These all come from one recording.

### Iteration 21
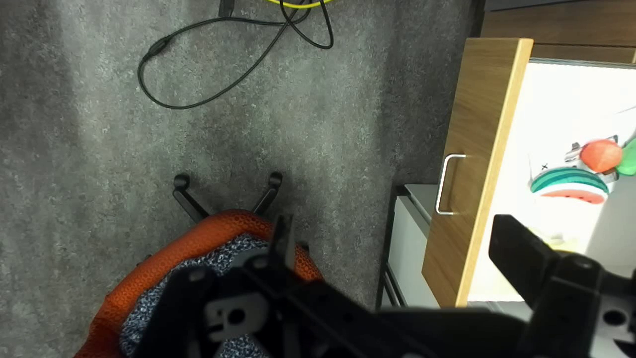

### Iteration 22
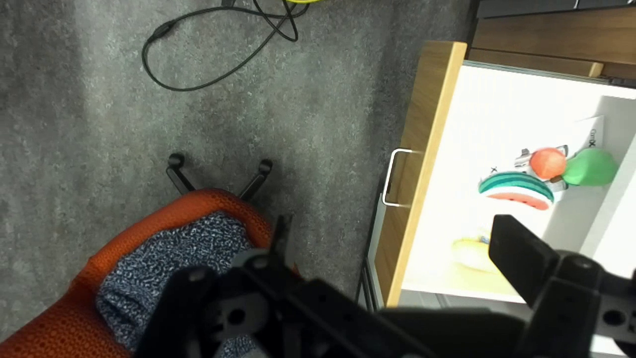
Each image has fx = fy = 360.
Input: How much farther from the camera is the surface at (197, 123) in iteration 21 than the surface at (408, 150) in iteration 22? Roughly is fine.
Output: 74 cm.
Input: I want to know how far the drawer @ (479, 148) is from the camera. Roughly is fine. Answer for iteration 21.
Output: Roughly 54 cm.
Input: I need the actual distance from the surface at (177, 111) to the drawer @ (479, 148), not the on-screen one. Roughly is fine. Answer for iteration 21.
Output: Roughly 110 cm.
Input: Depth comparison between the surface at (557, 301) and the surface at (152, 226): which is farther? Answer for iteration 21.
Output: The surface at (152, 226).
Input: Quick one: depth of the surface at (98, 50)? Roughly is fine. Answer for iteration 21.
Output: Roughly 123 cm.
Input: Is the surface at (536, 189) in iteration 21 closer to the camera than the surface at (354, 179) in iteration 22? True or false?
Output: True.
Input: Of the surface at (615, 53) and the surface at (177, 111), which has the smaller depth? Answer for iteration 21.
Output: The surface at (615, 53).
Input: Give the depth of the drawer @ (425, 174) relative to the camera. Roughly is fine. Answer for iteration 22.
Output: Roughly 55 cm.
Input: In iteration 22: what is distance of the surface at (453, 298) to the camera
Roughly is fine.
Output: Roughly 85 cm.
